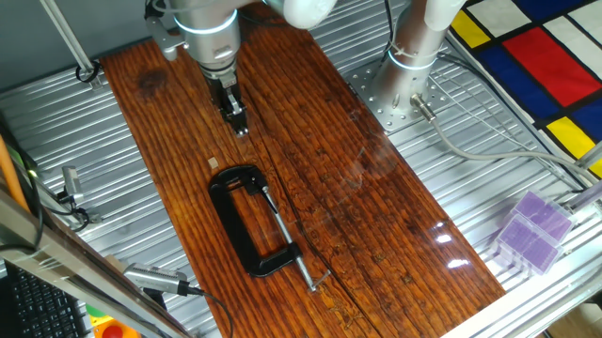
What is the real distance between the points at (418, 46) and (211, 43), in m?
0.528
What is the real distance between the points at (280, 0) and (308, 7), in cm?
4.2
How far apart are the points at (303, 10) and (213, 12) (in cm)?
14.0
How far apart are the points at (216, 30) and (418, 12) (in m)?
0.477
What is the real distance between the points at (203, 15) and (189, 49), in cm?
9.5
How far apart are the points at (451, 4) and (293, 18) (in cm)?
44.5
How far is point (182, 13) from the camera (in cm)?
65.8
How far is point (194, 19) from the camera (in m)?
0.660
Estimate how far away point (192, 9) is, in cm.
64.5
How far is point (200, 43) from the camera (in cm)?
71.0
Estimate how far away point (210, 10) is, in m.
0.651
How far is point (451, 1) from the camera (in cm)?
89.8
